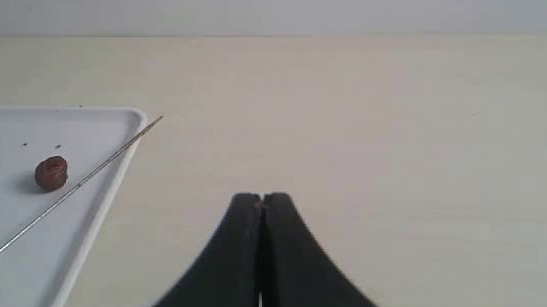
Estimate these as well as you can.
**Question:** If you stood in front of the camera looking at it, would the skewer @ column 49, row 209 be on your right?
**Answer:** Yes

**Question:** If the camera panned left, would the tray @ column 89, row 222's distance from the centre of the view grow?
**Answer:** No

